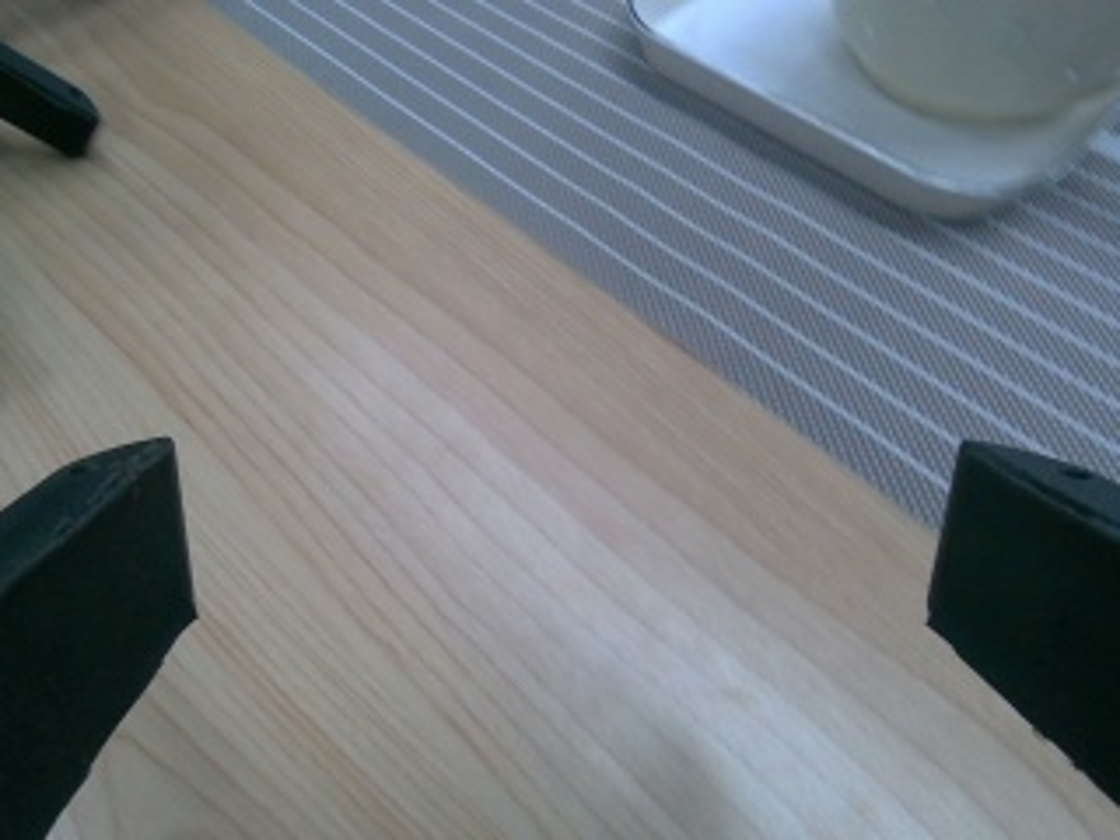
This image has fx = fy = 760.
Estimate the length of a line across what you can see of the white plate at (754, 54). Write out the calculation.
Physical size: about 13.7 cm
Edge pixels: (642, 41), (1077, 163)
Apparent size = sqrt((1077 - 642)^2 + (163 - 41)^2) = 452 px
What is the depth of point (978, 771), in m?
0.154
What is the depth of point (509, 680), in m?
0.167
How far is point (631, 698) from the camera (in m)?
0.164
